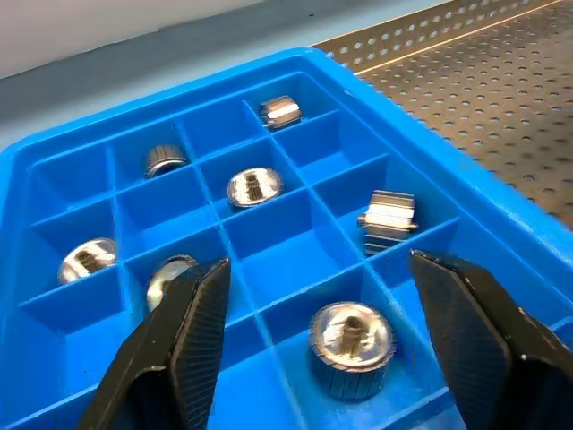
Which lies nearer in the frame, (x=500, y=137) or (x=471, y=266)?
(x=471, y=266)

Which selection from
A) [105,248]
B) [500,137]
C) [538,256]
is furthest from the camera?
[500,137]

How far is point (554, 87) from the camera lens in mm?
291

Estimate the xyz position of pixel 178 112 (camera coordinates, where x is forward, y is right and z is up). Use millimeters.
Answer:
(256, -79, 77)

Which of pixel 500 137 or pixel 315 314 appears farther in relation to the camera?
pixel 500 137

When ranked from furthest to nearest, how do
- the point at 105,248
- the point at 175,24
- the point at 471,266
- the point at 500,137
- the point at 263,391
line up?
the point at 175,24 → the point at 500,137 → the point at 105,248 → the point at 263,391 → the point at 471,266

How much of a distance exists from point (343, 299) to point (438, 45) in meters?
0.327

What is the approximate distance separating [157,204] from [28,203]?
73mm

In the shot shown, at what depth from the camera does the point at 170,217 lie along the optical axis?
9.31 inches

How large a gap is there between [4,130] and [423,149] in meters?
0.422

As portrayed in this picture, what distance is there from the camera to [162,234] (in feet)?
0.755

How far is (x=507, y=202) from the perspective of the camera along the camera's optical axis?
0.143 m

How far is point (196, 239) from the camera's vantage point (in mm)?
188

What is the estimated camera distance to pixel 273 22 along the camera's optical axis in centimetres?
44.4

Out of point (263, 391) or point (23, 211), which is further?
point (23, 211)

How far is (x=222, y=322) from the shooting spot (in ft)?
0.306

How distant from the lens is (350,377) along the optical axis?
0.450 feet

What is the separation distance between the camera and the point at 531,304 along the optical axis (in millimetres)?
138

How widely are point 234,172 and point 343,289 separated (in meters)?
0.114

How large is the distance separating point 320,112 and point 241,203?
10.2 centimetres

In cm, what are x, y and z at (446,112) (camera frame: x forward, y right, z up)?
(28.8, 13.1, 8.7)

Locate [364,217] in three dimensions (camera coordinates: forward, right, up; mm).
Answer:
(185, 41, 0)

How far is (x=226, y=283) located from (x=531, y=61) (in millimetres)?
368
